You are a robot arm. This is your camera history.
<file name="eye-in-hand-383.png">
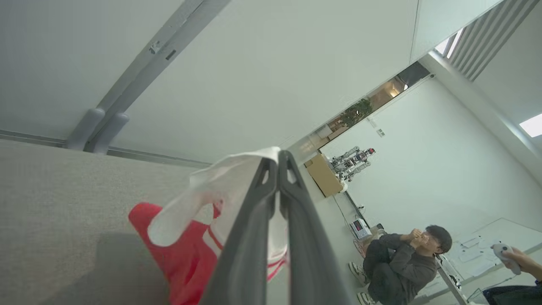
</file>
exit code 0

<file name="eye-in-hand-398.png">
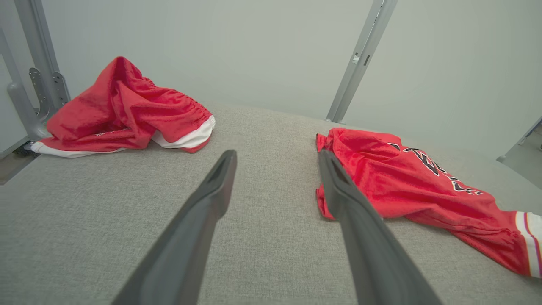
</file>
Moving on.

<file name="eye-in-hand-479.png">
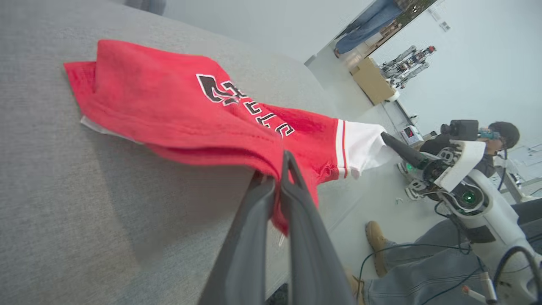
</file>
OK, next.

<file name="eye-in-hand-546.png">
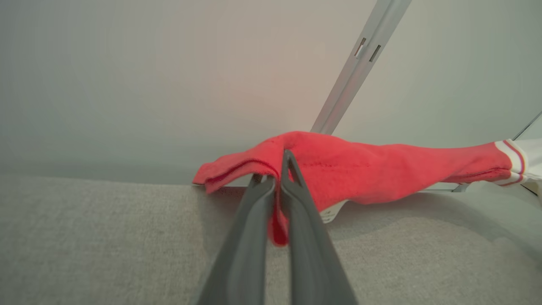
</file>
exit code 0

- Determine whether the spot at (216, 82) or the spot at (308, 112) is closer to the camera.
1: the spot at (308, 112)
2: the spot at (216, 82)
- 2: the spot at (216, 82)
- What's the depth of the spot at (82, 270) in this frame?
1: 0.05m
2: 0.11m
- 2: 0.11m
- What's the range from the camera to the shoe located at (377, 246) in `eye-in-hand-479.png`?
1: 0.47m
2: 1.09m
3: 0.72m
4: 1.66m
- 2: 1.09m
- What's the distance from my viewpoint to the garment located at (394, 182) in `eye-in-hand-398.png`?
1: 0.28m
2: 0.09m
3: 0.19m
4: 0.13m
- 1: 0.28m
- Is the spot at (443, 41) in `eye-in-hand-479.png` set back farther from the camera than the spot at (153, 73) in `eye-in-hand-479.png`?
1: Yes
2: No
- 1: Yes
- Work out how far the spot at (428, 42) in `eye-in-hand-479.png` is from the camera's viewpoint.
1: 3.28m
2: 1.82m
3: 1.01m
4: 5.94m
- 1: 3.28m
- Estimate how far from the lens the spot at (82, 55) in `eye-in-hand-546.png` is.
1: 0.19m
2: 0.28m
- 2: 0.28m
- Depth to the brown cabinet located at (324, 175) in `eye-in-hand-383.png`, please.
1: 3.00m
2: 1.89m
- 1: 3.00m
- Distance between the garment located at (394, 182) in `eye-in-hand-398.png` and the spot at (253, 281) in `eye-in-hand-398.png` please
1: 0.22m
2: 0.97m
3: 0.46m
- 1: 0.22m
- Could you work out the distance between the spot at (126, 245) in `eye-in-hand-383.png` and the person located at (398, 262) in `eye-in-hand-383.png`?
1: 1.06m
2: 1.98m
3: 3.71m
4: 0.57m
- 2: 1.98m
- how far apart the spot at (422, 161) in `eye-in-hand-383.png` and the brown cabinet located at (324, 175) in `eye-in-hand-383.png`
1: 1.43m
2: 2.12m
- 2: 2.12m
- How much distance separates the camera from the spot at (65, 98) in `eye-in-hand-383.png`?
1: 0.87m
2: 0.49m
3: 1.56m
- 2: 0.49m
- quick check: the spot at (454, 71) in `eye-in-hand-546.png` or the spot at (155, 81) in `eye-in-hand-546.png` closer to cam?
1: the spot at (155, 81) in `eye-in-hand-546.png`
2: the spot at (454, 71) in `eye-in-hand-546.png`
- 1: the spot at (155, 81) in `eye-in-hand-546.png`
